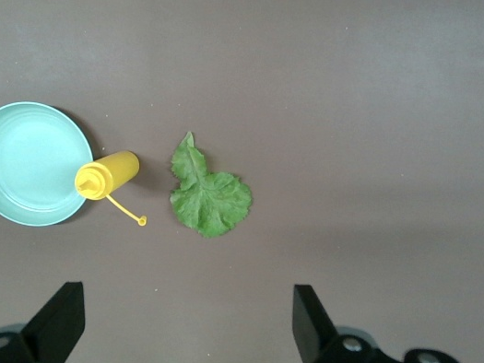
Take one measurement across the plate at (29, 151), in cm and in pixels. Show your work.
Real span ~ 19.7 cm
Edges: (18, 222), (40, 104)
Span in pixels = sqrt((40 - 18)**2 + (222 - 104)**2) = 120 px
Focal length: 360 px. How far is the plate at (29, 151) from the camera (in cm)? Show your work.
Distance from the camera = focal length * real span / span in pixels = 360 * 19.7 / 120 = 59.1 cm
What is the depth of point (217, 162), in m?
0.572
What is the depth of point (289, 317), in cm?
61.0
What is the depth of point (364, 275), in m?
0.592
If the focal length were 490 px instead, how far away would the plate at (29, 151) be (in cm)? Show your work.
Distance from the camera = focal length * real span / span in pixels = 490 * 19.7 / 120 = 80.4 cm
